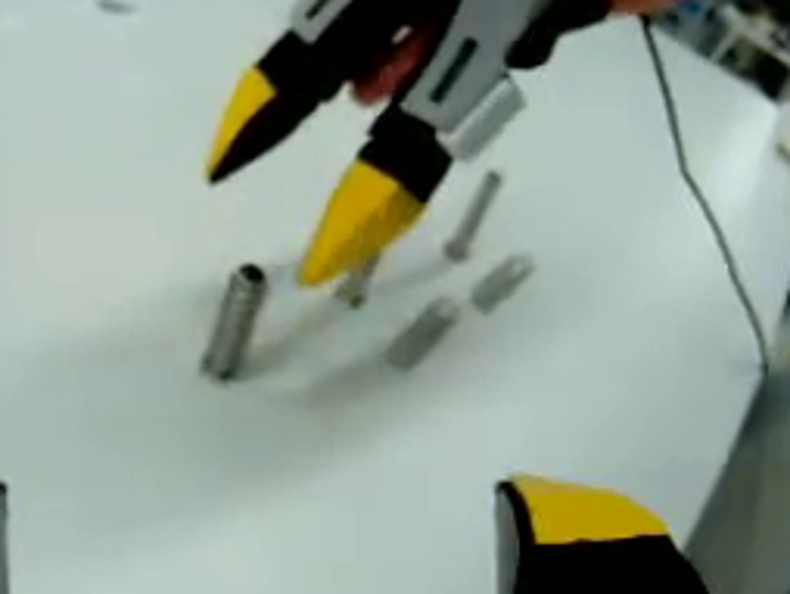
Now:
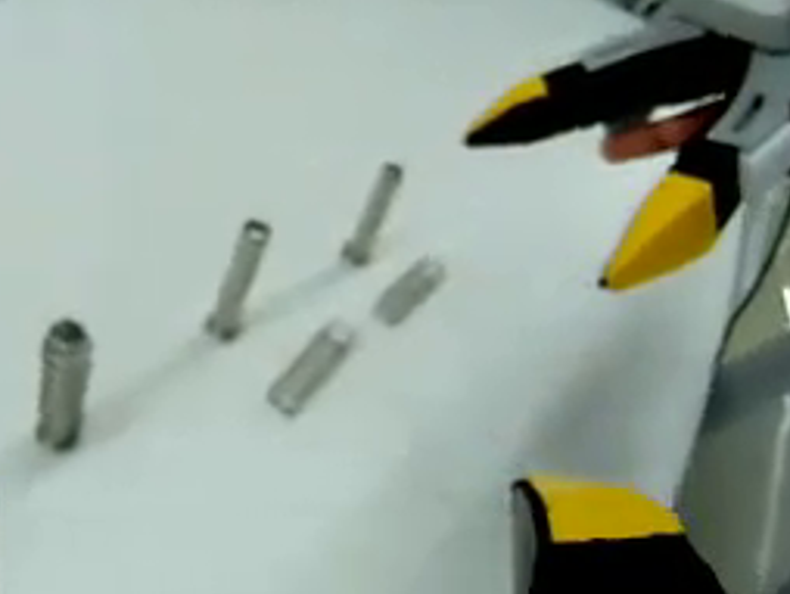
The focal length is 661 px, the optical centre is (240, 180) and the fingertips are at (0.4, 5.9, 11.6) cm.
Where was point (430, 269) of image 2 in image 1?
[520, 263]
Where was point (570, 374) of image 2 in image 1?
[634, 365]
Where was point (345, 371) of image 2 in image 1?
[449, 340]
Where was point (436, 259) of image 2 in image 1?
[525, 256]
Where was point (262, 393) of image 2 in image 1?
[381, 352]
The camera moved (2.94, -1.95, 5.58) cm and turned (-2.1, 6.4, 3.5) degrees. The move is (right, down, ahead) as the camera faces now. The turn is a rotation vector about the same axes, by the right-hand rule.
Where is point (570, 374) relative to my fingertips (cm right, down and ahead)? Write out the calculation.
Same point in image 1: (634, 365)
Lens distortion: large, but it has little effect on this depth
With the camera's turn undone = (634, 365) rotated by (2.1, -6.4, -3.5) degrees = (546, 309)
Parallax in y = 309 − 374 = -65 px
Pixels from centre = 309 − 180 = 129 px
Depth = (focal length × move down − pixels from centre × move ahead) / parallax = (661 × (-1.95) − 129 × 5.58) / (-65) = (-1288.95 − 719.82) / (-65) = -2008.77 / (-65) = 30.9 cm
Right of the camera ≈ 17.5 cm
Down from the camera ≈ 10.3 cm
From the fingertips = (right, down, depth) − fingertips = (17.5, 10.3, 30.9) − (0.4, 5.9, 11.6) = (17.1, 4.4, 19.3) cm
Between the fingers? no
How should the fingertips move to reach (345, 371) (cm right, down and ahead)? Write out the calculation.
Same point in image 1: (449, 340)
Lens distortion: small
With the camera's turn undone = (449, 340) rotated by (2.1, -6.4, -3.5) degrees = (377, 300)
Parallax in y = 300 − 371 = -71 px
Pixels from centre = 300 − 180 = 120 px
Depth = (focal length × move down − pixels from centre × move ahead) / parallax = (661 × (-1.95) − 120 × 5.58) / (-71) = (-1288.95 − 669.6) / (-71) = -1958.55 / (-71) = 27.6 cm
Right of the camera ≈ 4.6 cm
Down from the camera ≈ 8.3 cm
From the fingertips = (right, down, depth) − fingertips = (4.6, 8.3, 27.6) − (0.4, 5.9, 11.6) = (4.2, 2.4, 16.0) cm
Between the fingers? no
